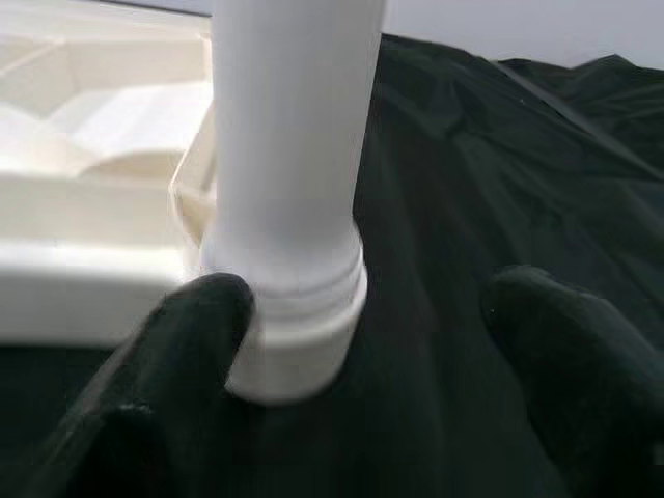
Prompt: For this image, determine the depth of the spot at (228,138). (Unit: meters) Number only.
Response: 0.087

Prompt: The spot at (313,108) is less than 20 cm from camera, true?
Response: Yes.

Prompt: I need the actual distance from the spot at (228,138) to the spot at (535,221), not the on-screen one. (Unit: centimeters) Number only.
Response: 22.8

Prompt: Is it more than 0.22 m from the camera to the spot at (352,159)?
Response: No.

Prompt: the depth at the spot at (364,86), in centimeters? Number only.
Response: 8.6

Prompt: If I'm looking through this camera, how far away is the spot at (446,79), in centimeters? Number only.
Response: 44.1

